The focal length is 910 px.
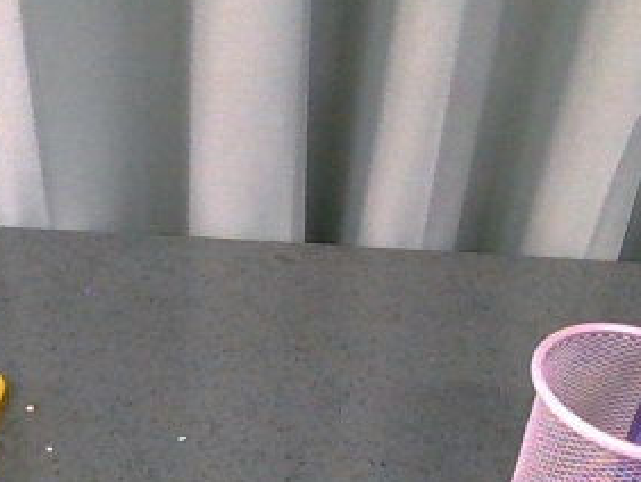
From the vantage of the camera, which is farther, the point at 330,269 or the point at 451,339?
the point at 330,269

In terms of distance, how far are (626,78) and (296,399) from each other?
0.998ft

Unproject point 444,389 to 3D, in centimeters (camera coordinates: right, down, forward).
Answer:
(7.1, 8.7, 53.4)

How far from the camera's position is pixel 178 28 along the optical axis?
63.1 centimetres

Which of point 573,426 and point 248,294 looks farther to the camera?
point 248,294

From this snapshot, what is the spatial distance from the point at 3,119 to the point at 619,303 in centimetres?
44.7

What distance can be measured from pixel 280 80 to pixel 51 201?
18.8 centimetres

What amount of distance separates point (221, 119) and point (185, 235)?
0.116 meters

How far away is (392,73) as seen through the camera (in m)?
0.626

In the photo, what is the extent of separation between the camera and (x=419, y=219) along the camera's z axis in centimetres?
67.4

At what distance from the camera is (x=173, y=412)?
489 mm

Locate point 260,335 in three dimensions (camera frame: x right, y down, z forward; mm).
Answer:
(-38, 59, 567)

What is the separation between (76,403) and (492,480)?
0.739ft

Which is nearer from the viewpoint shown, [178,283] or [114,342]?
[114,342]

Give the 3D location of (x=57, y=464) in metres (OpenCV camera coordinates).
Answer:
(-0.133, 0.113, 0.442)

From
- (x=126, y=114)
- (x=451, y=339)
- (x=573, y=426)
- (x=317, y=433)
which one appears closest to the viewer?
(x=573, y=426)

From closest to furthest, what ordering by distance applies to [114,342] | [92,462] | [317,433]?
1. [92,462]
2. [317,433]
3. [114,342]

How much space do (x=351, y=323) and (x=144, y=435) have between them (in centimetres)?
17.0

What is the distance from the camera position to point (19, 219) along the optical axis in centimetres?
66.6

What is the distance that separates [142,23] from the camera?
619 millimetres

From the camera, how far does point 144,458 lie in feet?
1.491

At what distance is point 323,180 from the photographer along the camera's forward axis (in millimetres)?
687

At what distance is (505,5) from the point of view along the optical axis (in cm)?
61.4
